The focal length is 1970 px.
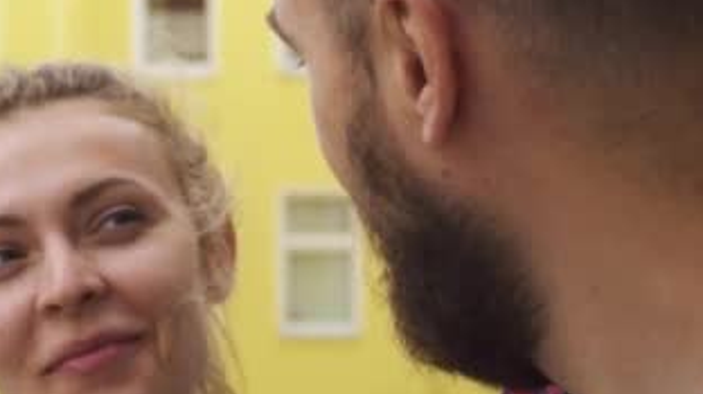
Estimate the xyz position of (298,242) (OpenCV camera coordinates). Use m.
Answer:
(-0.25, 0.21, 9.18)

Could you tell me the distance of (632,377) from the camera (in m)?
0.73

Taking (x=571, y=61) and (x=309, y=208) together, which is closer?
(x=571, y=61)

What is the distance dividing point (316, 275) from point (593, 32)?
861 cm

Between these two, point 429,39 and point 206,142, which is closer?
point 429,39

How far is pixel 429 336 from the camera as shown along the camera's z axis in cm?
79

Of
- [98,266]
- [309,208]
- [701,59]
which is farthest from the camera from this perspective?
[309,208]

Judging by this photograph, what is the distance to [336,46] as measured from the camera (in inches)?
29.8

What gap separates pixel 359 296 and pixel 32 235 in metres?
8.36

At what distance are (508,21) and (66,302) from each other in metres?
0.38

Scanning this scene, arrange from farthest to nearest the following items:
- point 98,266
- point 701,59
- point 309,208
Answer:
point 309,208 → point 98,266 → point 701,59

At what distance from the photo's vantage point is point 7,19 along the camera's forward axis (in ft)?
25.0

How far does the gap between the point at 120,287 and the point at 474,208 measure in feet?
1.11

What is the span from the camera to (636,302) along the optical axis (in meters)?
0.71

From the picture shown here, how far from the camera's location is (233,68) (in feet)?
28.8

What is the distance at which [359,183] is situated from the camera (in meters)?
0.77

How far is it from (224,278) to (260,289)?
8.13 meters

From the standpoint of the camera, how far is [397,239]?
0.76 metres

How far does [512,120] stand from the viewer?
727 millimetres

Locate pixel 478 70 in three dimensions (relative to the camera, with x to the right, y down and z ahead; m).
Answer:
(0.05, -0.05, 0.73)

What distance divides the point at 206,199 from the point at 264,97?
750 centimetres

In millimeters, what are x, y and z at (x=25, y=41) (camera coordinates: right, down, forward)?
(-1288, -615, 7743)

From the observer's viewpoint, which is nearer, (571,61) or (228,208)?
(571,61)
